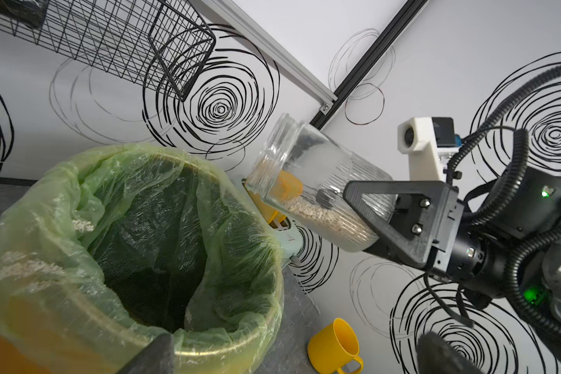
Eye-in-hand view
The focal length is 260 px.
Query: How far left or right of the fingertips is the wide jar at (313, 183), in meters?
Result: Right 0.015 m
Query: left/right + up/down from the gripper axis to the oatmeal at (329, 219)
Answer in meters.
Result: Right 0.029 m and down 0.032 m
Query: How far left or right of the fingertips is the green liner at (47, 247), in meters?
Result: Left 0.151 m
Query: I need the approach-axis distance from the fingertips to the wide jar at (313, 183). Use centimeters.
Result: 13.3 cm
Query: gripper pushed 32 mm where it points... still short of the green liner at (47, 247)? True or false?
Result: True
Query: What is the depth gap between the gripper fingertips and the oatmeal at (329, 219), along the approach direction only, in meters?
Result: 0.127 m
